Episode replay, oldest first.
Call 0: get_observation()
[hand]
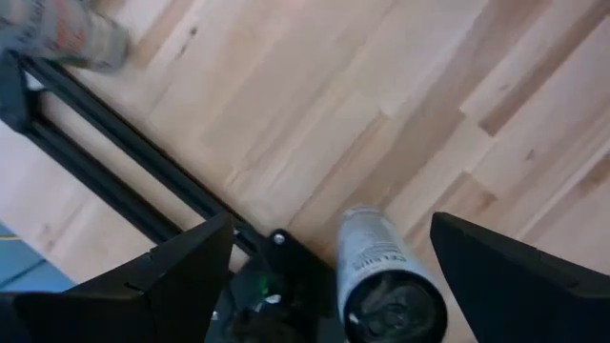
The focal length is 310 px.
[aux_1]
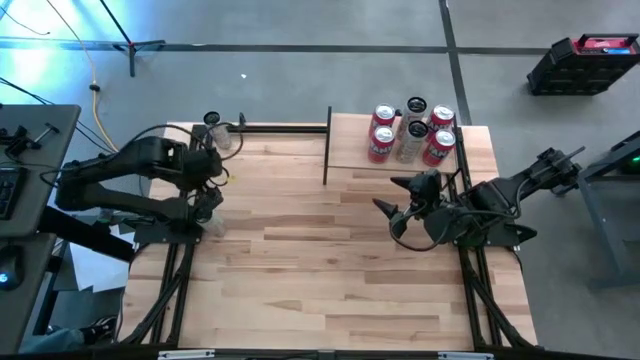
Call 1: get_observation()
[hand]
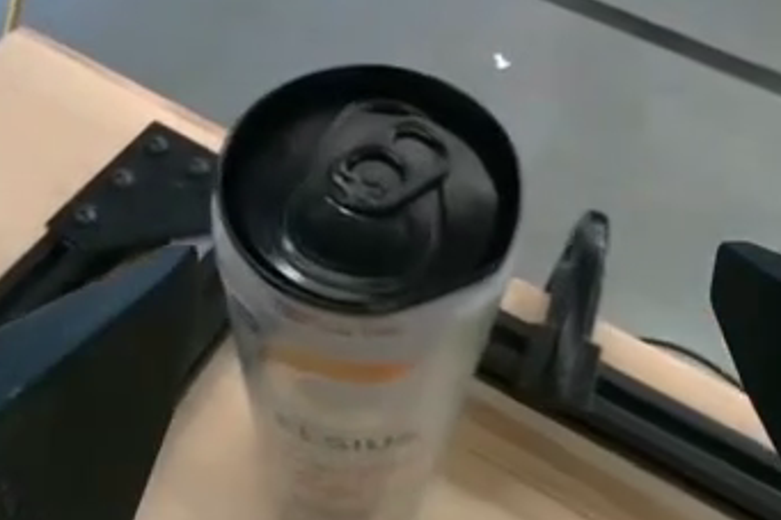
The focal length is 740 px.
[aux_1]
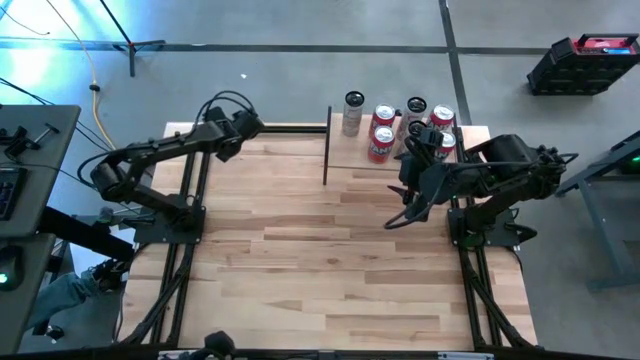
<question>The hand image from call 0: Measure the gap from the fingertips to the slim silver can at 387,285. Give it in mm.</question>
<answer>69 millimeters</answer>
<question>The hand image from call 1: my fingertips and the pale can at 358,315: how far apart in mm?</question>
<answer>19 millimeters</answer>
